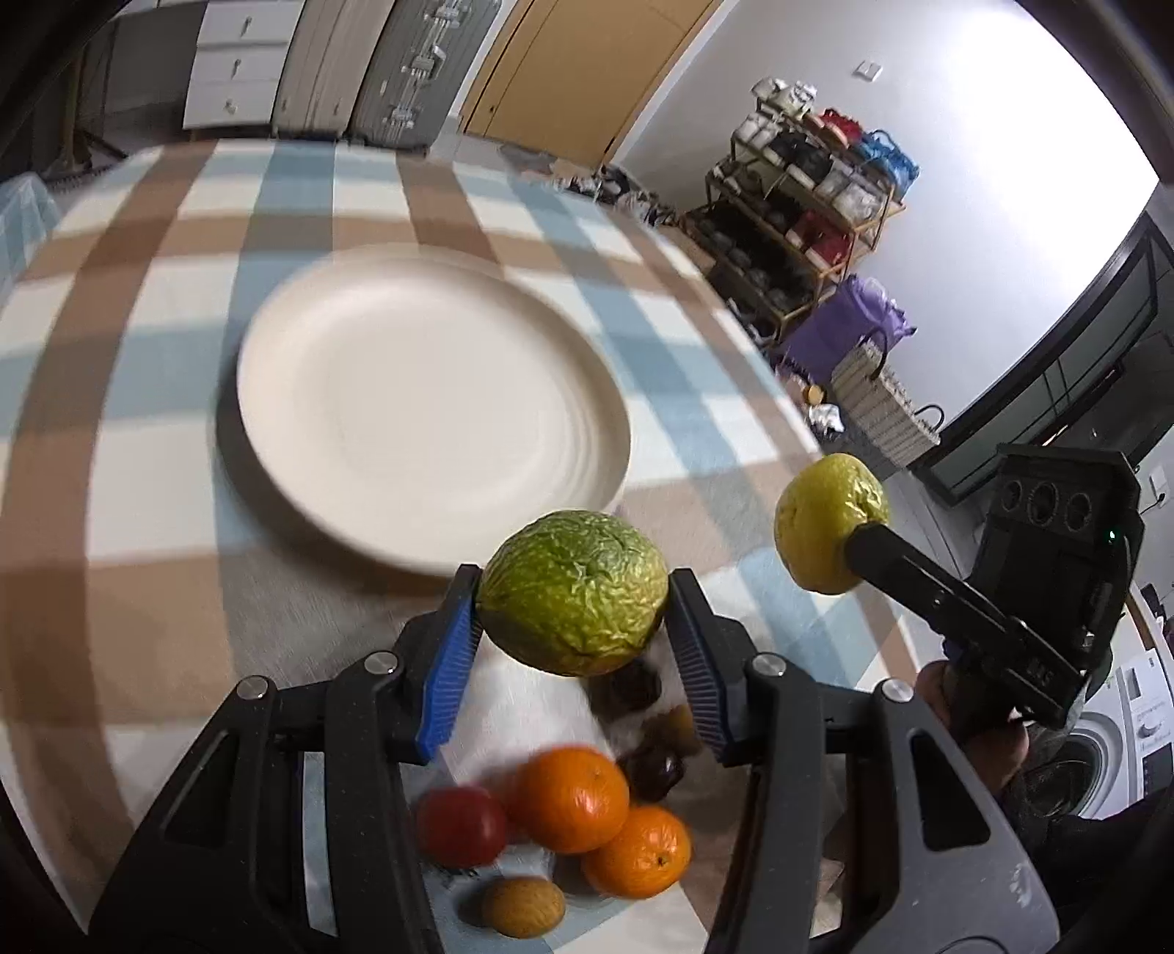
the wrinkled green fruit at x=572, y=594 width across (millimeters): 45
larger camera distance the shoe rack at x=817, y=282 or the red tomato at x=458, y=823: shoe rack
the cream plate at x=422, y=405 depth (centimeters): 21.4
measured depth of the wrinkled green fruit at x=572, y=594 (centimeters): 9.9
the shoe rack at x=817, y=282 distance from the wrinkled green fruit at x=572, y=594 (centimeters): 164.0
